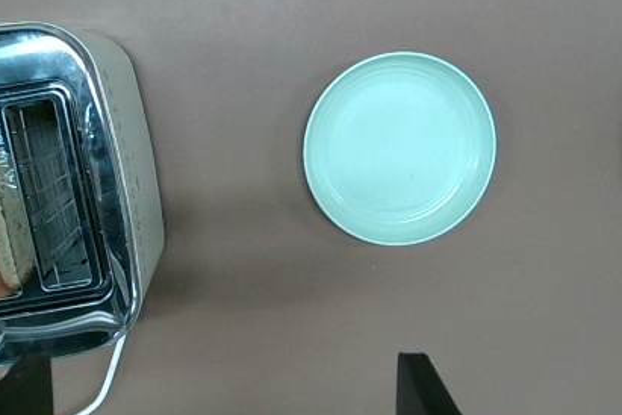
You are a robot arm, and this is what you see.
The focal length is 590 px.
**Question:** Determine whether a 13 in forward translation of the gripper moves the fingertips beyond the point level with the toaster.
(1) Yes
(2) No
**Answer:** (1) Yes

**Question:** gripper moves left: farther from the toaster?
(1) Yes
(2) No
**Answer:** (2) No

